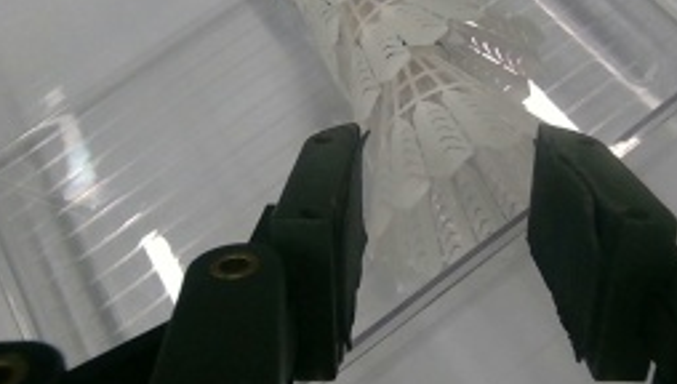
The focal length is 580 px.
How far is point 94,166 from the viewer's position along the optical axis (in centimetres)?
23.2

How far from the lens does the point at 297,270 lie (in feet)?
0.257

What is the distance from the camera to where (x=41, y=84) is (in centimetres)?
25.1

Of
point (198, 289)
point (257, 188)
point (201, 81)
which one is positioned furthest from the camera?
point (201, 81)

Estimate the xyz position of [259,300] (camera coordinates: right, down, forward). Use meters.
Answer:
(-0.009, 0.012, 0.068)

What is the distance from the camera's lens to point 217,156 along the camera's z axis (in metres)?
0.220

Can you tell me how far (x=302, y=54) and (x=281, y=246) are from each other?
0.160m

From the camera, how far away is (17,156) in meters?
0.242

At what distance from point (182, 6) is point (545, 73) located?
0.495 feet

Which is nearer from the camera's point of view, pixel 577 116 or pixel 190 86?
pixel 577 116

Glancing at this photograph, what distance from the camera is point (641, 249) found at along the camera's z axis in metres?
0.070

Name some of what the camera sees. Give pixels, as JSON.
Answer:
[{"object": "clear bin", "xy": [38, 81]}]

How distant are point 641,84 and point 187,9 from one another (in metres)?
0.181

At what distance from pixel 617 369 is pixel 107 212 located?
19.2 centimetres

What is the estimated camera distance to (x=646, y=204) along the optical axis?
0.073 m

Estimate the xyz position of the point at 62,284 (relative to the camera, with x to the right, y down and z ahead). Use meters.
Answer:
(-0.097, 0.032, 0.220)

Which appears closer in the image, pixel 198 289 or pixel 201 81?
pixel 198 289

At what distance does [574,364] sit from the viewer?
0.170 metres
